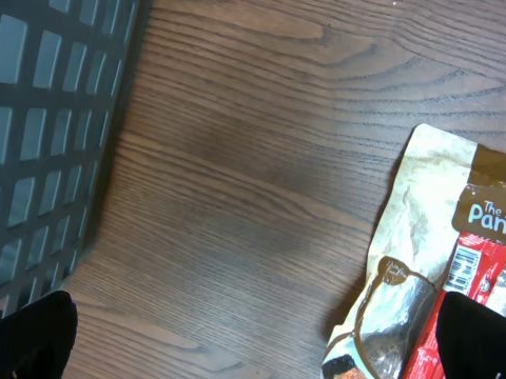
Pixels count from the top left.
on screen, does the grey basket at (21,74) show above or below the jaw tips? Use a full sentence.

The grey basket at (21,74) appears above the jaw tips in the photo.

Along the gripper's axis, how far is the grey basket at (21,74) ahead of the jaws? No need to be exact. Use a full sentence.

Along the gripper's pointing direction, the grey basket at (21,74) lies ahead of the fingertips by 8 centimetres.

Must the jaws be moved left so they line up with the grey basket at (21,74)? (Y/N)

Y.

